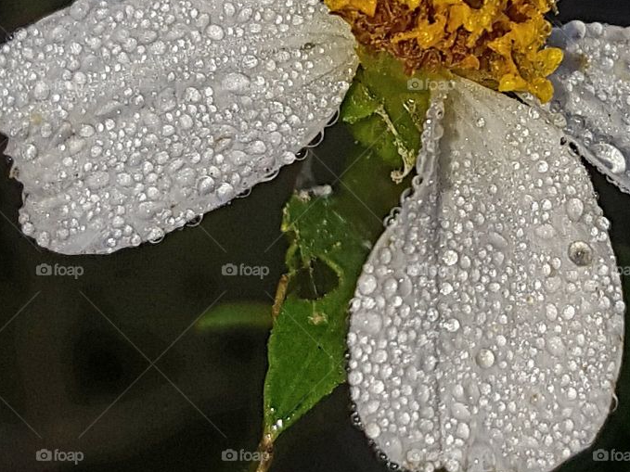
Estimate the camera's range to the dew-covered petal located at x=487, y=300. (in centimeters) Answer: approx. 4.6 centimeters
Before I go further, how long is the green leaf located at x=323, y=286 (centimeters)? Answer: approx. 1.0 centimeters
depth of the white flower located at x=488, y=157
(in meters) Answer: approx. 0.049 meters
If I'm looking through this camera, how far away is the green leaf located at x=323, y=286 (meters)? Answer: approx. 0.047 meters
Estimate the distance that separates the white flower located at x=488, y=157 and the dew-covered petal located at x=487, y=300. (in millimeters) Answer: approx. 6 millimeters
